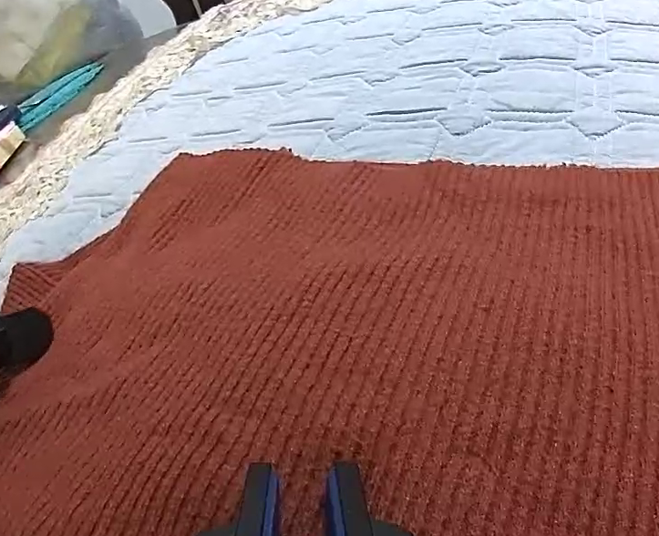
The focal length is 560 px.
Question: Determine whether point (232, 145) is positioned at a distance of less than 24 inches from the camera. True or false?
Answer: true

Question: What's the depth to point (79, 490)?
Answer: Close to 5.1 inches.

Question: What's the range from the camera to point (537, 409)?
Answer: Roughly 4.6 inches.

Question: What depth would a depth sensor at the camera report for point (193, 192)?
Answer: Somewhere near 9.6 inches.

